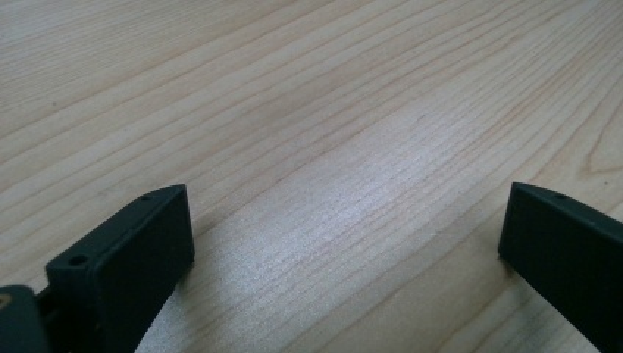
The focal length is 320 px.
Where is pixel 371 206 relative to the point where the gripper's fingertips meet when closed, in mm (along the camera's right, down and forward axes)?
(13, 4, 9)

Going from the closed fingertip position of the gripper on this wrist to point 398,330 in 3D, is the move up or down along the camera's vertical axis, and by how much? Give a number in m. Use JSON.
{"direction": "down", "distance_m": 0.042}

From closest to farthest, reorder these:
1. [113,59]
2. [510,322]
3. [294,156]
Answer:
[510,322], [294,156], [113,59]

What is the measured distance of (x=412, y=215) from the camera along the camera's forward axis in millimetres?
121

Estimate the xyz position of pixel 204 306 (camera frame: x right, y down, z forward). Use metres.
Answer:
(-0.036, 0.043, 0.106)

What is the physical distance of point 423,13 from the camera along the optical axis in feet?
0.58

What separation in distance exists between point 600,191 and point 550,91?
52 millimetres

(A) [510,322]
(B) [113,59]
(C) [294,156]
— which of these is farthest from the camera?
(B) [113,59]

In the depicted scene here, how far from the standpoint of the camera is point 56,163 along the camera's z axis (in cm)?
13.0

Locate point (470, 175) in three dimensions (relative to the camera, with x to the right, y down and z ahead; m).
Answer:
(0.065, -0.001, 0.129)

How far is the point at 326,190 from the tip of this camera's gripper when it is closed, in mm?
13

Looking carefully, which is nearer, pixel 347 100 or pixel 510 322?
pixel 510 322

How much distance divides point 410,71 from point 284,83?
0.208 ft

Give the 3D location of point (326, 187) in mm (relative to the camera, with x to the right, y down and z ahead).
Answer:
(6, 4, 126)

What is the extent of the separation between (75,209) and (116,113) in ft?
0.15

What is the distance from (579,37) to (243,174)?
7.50 inches

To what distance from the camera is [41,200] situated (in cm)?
12.3

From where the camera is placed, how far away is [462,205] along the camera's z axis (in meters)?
0.12

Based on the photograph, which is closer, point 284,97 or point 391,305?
point 391,305

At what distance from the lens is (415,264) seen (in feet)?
0.37

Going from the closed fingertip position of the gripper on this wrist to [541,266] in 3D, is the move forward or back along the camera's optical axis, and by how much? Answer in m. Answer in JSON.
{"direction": "back", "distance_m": 0.035}

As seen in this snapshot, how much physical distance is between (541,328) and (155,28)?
0.22 m

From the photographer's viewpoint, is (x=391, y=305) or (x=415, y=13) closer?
(x=391, y=305)

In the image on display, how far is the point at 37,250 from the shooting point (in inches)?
4.48

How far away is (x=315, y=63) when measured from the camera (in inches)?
6.30

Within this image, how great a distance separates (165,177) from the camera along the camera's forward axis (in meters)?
0.13

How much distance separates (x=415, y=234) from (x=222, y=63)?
119 mm
